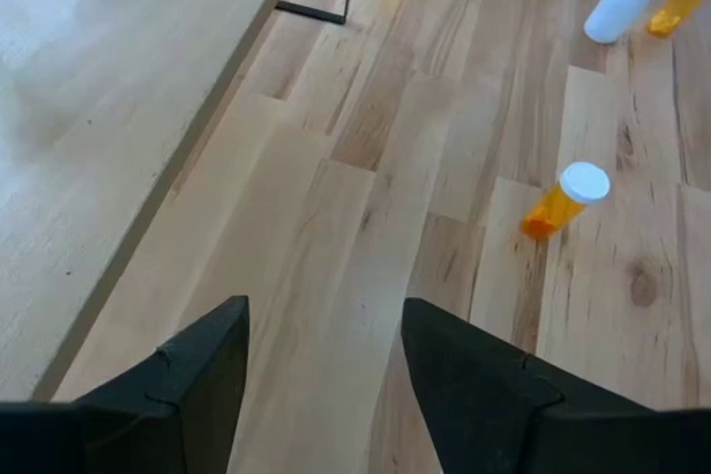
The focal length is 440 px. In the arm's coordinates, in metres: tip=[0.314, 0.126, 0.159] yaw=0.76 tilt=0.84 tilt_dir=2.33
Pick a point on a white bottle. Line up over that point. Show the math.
White bottle: pixel (607, 16)
Where the gripper would land: (313, 410)
Offset right in the image ~ 0.267 m
Offset up in the image ~ 0.322 m
Image right, in the arm's axes = (cos(yaw), sin(yaw)) = (cos(0.76), sin(0.76)) = (0.725, 0.689)
Image up, in the arm's axes = (-sin(yaw), cos(yaw)) = (-0.689, 0.725)
Move = offset right * image right + offset up * image up = 0.267 * (0.725, 0.689) + 0.322 * (-0.689, 0.725) = (-0.028, 0.417) m
Target = tip + move = (0.314, 0.126) + (-0.028, 0.417) = (0.286, 0.543) m
Length of the move = sqrt((-0.028)**2 + 0.417**2) = 0.418 m
Lined up already (within 0.02 m)? 0.418 >= 0.02, so no
